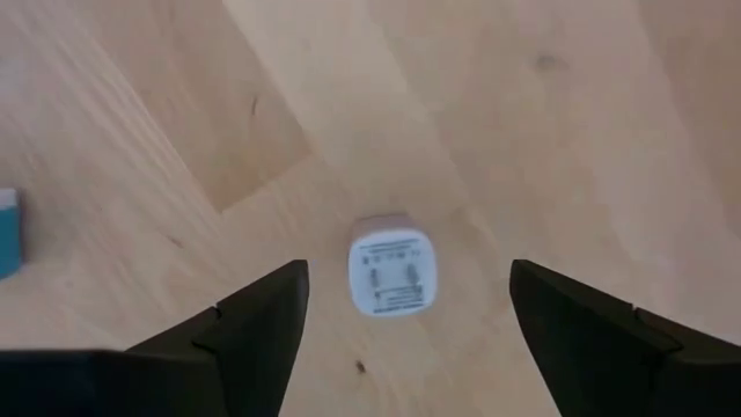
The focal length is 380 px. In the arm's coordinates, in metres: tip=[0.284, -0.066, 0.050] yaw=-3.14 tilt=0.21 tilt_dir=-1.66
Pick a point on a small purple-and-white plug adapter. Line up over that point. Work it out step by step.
Small purple-and-white plug adapter: pixel (394, 277)
Where the gripper would land: (404, 259)
Offset right in the picture ≈ -0.003 m
Offset up in the picture ≈ -0.006 m
Picture right, in the arm's axes = (cos(yaw), sin(yaw)) = (cos(-3.14), sin(-3.14)) = (-1.000, -0.002)
Picture up, in the arm's axes = (-sin(yaw), cos(yaw)) = (0.002, -1.000)
Move = offset right × picture right + offset up × picture up = -0.003 × (-1.000, -0.002) + (-0.006) × (0.002, -1.000) = (0.003, 0.006) m
Goal = tip + move = (0.284, -0.066) + (0.003, 0.006) = (0.287, -0.060) m
Distance to move = √(0.003² + 0.006²) = 0.007 m
Lined up already (within 0.02 m)? 0.007 < 0.02, so yes
